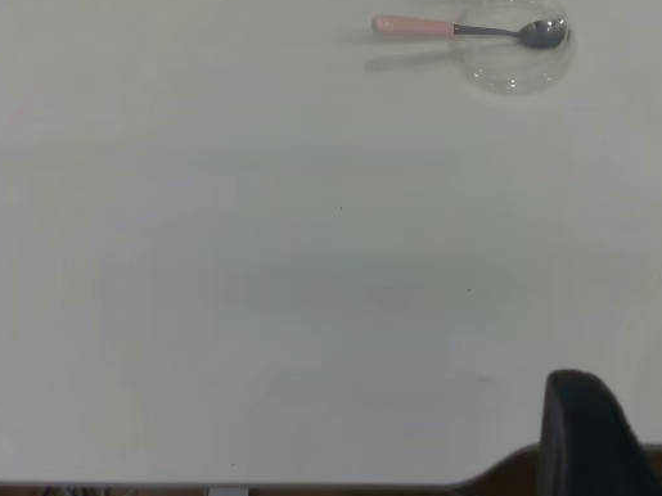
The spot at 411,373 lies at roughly 472 millimeters from the camera.
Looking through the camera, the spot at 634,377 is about 462 millimeters away.
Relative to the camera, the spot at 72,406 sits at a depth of 478 millimeters.
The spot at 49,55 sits 589 millimeters from the camera.
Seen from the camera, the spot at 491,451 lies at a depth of 450 millimeters.
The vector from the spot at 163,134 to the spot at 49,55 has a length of 113 millimeters.
